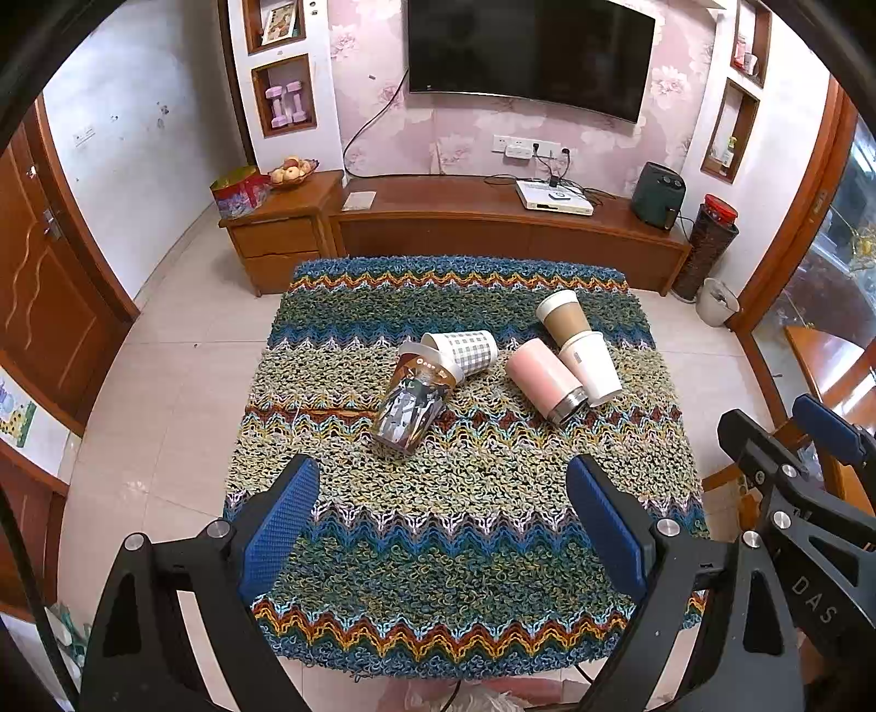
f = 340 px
(1) is the white cup at (592, 367) left or right of the printed cup at (411, 405) in this picture?
Solution: right
(2) Based on the photo, is the pink tumbler at (541, 377) too wide to grip with fingers that open to 4 inches? Write 1 for yes and 0 for no.
Solution: 0
(3) So to get the white cup at (592, 367) to the low wooden cabinet at (493, 218), are we moving it closer to the camera or farther from the camera?
Solution: farther
(4) To put the white cup at (592, 367) at the low wooden cabinet at (493, 218), which way in the frame must it move? Answer with up or down.
Solution: up
(5) When the low wooden cabinet at (493, 218) is moved to the checked cup at (466, 350), is the motion up or down in the image?
Solution: down
(6) The brown cup at (564, 321) is the target. Which way does the printed cup at (411, 405) have to move in the image to reach it, right or left?
Solution: right
(7) Does moving the printed cup at (411, 405) to where the low wooden cabinet at (493, 218) is mean moving it farther from the camera or closer to the camera?
Solution: farther
